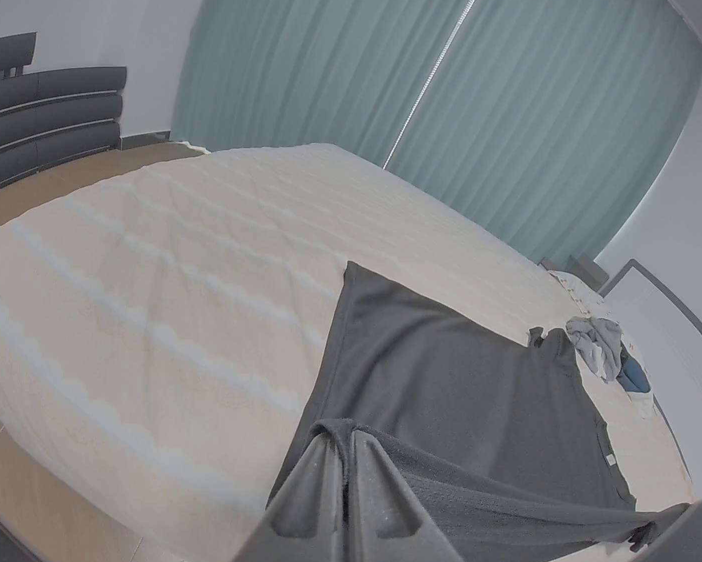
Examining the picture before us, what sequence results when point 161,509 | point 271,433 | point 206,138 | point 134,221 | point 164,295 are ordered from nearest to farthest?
point 161,509 → point 271,433 → point 164,295 → point 134,221 → point 206,138

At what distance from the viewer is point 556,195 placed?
1415mm

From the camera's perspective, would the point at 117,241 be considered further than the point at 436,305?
No

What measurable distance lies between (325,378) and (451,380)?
0.16 m

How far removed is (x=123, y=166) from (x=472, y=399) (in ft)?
6.62

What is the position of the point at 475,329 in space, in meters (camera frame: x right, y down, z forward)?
(0.201, 0.075, 0.388)

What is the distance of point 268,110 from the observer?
152.0cm

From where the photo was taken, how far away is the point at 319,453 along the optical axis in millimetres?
71

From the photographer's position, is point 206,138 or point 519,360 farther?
point 206,138

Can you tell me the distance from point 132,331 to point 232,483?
137 mm

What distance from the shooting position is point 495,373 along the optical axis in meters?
0.32

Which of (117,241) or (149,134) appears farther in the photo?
(149,134)

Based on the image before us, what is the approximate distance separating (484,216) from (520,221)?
0.883 ft

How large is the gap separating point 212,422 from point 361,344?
15.6 centimetres

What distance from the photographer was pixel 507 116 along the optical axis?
125.9 cm

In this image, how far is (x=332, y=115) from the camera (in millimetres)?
1471

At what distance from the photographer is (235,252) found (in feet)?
0.96

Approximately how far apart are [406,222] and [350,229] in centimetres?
26.4

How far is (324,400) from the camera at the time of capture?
0.19 meters

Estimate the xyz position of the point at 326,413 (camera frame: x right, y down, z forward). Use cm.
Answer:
(-1.9, 10.2, 18.3)

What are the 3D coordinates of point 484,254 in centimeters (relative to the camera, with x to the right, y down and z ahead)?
(45.7, -9.5, 83.6)

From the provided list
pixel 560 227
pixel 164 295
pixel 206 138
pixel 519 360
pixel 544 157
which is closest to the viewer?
pixel 164 295

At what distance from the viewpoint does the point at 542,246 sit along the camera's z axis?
1608 millimetres
